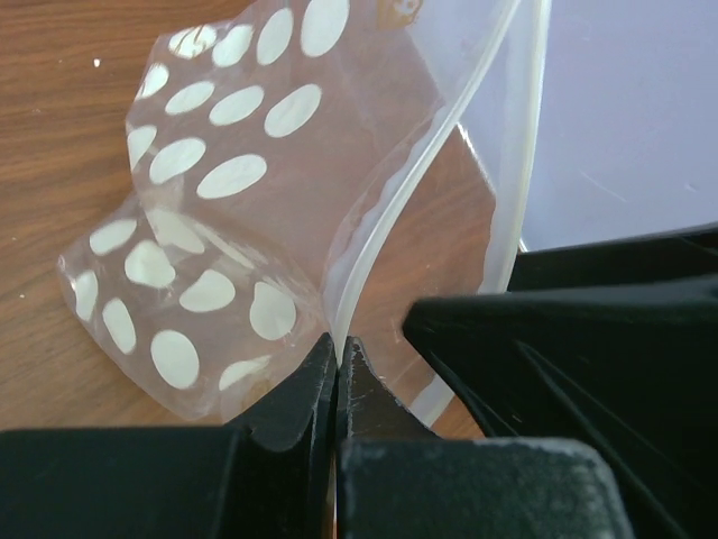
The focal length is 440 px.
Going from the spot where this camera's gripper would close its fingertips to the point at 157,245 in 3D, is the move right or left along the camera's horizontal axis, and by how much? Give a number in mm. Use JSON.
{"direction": "left", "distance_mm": 138}

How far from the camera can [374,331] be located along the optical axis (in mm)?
401

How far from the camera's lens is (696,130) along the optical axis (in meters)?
0.417

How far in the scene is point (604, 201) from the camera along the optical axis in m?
0.508

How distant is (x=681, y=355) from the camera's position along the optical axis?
0.244 feet

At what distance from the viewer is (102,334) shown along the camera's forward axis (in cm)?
28.5

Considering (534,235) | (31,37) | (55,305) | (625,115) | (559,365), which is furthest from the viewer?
(534,235)

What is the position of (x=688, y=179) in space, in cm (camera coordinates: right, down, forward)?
(32.7, -9.5, 43.9)

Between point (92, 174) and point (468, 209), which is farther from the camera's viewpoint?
point (468, 209)

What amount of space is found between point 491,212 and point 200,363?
0.374m

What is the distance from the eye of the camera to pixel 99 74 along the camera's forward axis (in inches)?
12.80

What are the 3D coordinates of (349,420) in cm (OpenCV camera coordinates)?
(-0.3, 2.6, 7.8)

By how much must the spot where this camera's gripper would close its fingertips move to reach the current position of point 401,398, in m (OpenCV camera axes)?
(0.040, 0.090, 0.253)

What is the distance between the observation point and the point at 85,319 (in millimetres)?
283

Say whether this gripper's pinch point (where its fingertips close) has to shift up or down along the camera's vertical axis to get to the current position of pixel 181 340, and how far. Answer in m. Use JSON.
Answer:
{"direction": "down", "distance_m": 0.022}

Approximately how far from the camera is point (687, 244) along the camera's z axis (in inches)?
5.22

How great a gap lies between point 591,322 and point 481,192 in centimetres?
46.6

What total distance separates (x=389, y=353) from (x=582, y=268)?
0.878 ft

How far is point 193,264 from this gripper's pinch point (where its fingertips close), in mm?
197

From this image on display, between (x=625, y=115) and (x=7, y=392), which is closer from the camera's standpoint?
(x=7, y=392)

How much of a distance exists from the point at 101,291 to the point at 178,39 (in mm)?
222

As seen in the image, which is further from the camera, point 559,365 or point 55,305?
point 55,305

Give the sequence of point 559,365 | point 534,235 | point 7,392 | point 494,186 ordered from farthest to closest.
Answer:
point 534,235 → point 494,186 → point 7,392 → point 559,365

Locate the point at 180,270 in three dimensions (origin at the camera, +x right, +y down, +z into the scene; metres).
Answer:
(-0.130, -0.002, 0.304)

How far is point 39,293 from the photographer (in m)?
0.276

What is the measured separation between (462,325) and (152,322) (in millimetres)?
254
